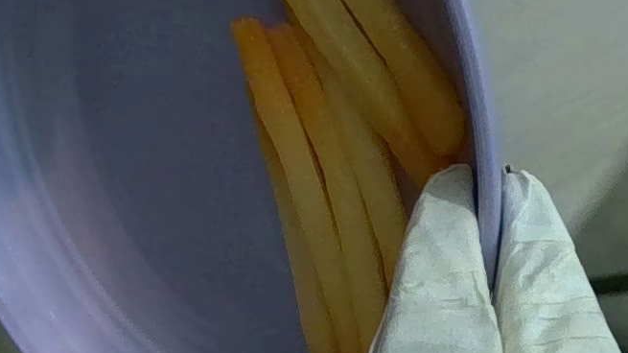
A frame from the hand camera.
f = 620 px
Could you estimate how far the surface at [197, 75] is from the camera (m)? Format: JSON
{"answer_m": 0.192}
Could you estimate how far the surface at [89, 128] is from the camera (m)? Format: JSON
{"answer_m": 0.213}
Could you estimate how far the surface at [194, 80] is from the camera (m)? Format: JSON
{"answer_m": 0.193}
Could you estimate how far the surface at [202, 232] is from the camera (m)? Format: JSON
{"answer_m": 0.202}
